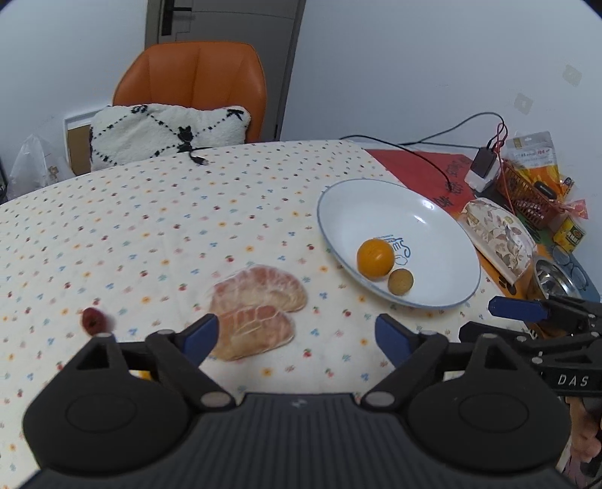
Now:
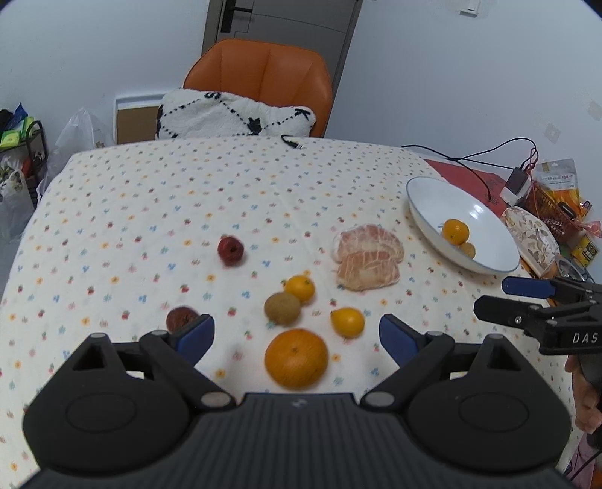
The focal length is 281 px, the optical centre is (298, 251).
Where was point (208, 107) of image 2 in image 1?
[135, 122]
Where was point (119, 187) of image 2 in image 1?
[21, 247]
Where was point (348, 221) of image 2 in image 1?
[240, 259]
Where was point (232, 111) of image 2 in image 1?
[160, 123]
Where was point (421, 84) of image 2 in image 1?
[374, 64]
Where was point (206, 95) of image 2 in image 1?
[133, 110]
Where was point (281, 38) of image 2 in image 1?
[225, 33]
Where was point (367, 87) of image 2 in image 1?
[320, 73]
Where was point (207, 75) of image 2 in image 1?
[136, 87]
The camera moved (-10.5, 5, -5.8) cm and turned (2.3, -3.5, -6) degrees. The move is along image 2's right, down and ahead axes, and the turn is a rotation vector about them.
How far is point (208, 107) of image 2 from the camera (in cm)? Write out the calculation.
Match in image 1: (135, 122)
Lens distortion: too large to triangulate
Estimated depth ≈ 69.9 cm
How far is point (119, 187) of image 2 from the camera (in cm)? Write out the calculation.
Match in image 1: (21, 247)
Lens distortion: too large to triangulate
Estimated depth ≈ 30.0 cm
